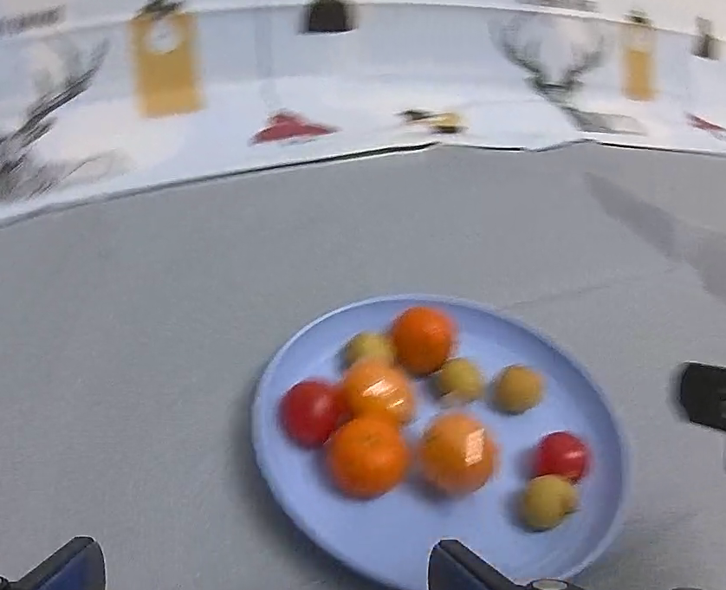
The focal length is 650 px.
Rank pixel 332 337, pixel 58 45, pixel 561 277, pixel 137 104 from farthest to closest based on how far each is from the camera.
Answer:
1. pixel 137 104
2. pixel 58 45
3. pixel 561 277
4. pixel 332 337

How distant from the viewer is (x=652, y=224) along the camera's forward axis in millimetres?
548

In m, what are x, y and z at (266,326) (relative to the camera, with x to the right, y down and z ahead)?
(-0.060, 0.019, 0.397)

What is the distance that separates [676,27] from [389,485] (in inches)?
33.50

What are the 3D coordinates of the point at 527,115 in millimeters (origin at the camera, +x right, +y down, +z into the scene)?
(191, -209, 710)

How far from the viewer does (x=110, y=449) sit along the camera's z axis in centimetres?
30.9

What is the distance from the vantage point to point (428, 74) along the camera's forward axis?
0.700 meters

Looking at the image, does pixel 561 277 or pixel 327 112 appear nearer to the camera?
pixel 561 277

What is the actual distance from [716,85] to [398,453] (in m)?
0.905

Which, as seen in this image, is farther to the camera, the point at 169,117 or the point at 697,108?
the point at 697,108

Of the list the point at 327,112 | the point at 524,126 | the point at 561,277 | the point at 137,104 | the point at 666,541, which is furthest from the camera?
the point at 524,126

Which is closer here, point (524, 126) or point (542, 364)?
point (542, 364)

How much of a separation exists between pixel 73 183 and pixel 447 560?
0.479m

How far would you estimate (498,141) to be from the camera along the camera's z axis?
63.8 cm

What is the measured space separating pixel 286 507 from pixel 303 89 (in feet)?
1.578

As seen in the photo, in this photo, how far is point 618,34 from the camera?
77.8 centimetres

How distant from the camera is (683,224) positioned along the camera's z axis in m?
0.541

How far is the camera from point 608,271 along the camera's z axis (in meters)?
0.496

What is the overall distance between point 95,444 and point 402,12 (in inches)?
21.70

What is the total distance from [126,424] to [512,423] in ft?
0.705

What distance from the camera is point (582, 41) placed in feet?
2.494

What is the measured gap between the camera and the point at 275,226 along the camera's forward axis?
47.9cm

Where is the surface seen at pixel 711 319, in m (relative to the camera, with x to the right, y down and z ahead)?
(0.287, 0.010, 0.474)
